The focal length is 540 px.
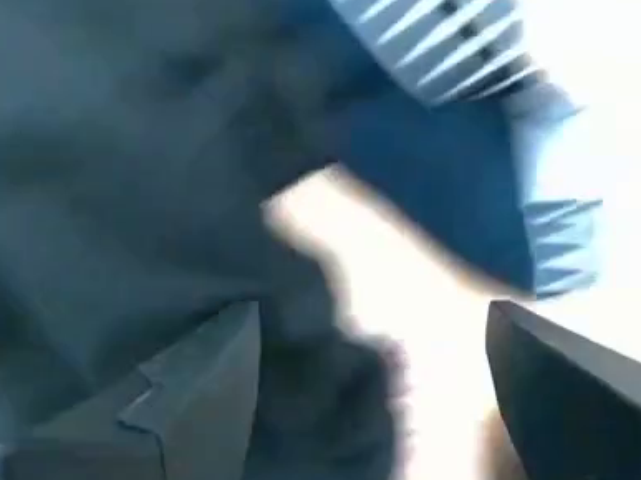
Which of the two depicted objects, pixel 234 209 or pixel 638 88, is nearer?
pixel 234 209

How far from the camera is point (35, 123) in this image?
0.10 metres

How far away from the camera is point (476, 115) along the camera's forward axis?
187mm

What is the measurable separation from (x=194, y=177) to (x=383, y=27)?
0.08m

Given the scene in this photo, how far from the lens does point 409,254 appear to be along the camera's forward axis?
0.20 m

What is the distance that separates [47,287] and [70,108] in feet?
0.12

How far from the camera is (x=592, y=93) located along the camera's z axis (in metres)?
0.23

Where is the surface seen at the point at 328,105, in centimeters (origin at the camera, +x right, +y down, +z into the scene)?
(0.3, -4.4, 17.3)

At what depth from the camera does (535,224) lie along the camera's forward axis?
0.20 meters

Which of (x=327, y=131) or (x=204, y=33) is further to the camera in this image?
(x=327, y=131)

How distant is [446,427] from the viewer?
19.6 cm

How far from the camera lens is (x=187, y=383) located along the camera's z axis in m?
0.07

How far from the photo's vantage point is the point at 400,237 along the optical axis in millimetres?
199

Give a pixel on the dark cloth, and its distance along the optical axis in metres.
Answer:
(43, 192), 0.106 metres

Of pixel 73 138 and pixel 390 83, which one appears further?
pixel 390 83

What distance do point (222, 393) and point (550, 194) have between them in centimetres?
16.0

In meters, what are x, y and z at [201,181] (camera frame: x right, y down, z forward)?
(-0.026, -0.013, 0.117)

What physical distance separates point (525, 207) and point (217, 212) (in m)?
0.12
